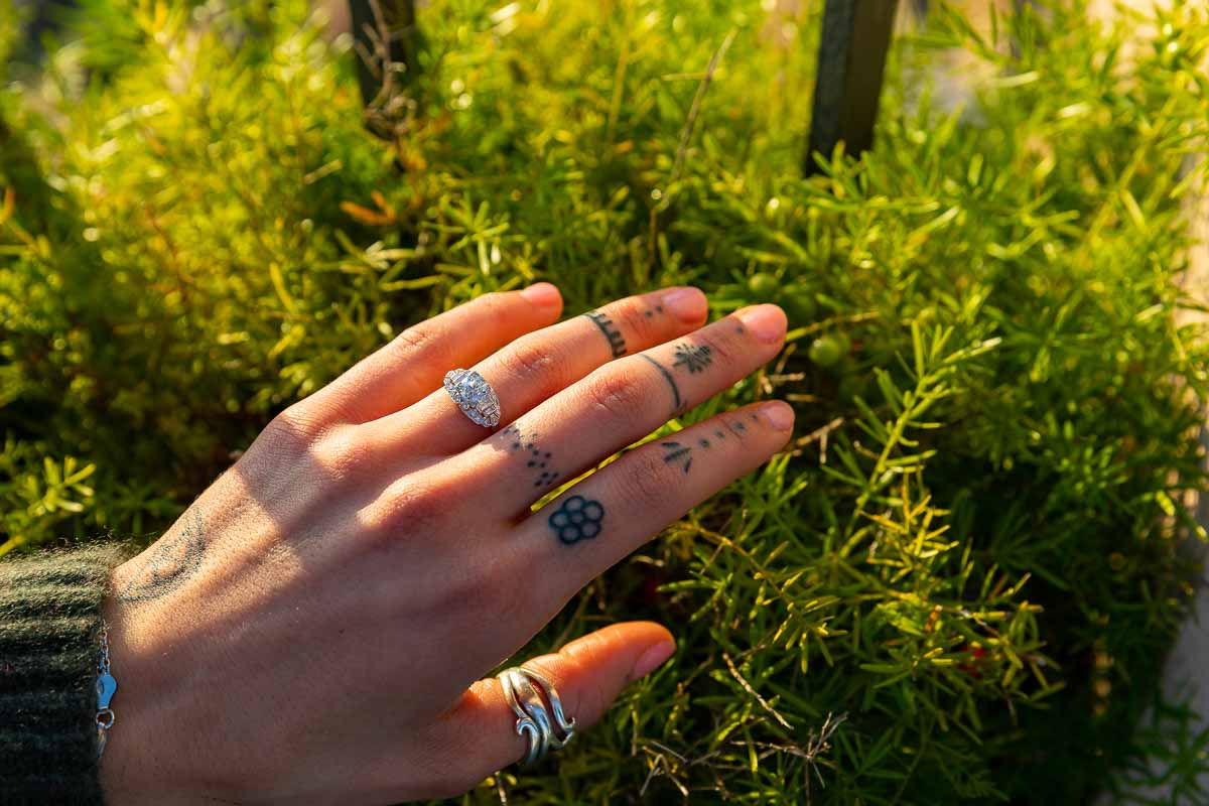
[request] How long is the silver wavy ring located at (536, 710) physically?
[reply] I make the silver wavy ring located at (536, 710) about 0.023m.
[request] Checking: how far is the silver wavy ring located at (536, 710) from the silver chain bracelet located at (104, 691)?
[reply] 0.103m
